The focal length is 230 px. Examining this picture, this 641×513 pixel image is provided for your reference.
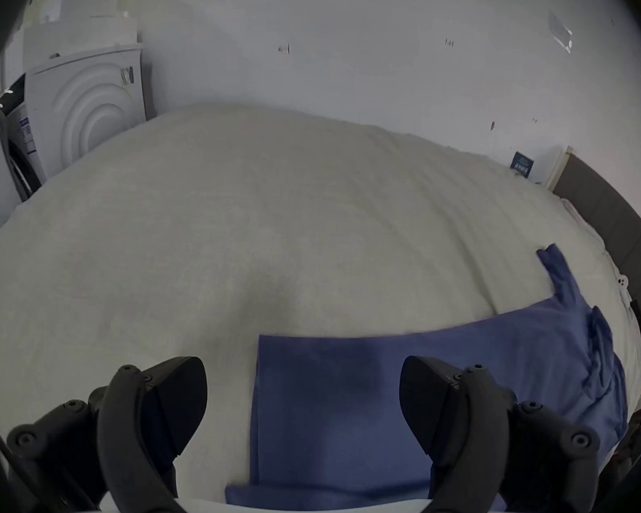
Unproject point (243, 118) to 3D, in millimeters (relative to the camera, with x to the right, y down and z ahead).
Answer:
(-218, -405, 568)

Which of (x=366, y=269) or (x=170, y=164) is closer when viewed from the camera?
(x=366, y=269)

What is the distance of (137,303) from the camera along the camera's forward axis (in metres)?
0.154

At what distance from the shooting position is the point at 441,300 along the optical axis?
0.706ft

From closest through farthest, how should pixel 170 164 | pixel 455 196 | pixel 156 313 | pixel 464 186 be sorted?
pixel 156 313
pixel 170 164
pixel 455 196
pixel 464 186

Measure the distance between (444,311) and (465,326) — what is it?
0.091 ft

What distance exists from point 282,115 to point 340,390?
0.762 metres

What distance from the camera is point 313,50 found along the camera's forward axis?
2.135 ft

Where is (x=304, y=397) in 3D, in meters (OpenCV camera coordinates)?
(-0.009, 0.094, 0.134)

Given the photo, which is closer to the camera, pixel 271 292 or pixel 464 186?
pixel 271 292

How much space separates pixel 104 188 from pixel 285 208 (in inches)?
12.33

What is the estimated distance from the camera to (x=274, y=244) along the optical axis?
0.229 m

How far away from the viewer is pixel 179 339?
0.477 ft

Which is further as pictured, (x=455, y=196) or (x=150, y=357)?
(x=455, y=196)

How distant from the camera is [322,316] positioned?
0.603 ft

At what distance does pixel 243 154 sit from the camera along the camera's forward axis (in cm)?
37.3

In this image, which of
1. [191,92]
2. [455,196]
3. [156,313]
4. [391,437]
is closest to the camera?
[391,437]

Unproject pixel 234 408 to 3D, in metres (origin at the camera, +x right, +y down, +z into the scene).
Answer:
(-0.055, 0.101, 0.122)

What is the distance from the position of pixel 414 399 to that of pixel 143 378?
10.8 cm

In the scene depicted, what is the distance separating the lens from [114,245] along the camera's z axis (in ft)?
0.614

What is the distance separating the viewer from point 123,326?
0.137 metres

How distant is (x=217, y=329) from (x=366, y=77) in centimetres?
98.5

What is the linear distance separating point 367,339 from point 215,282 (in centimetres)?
13.6
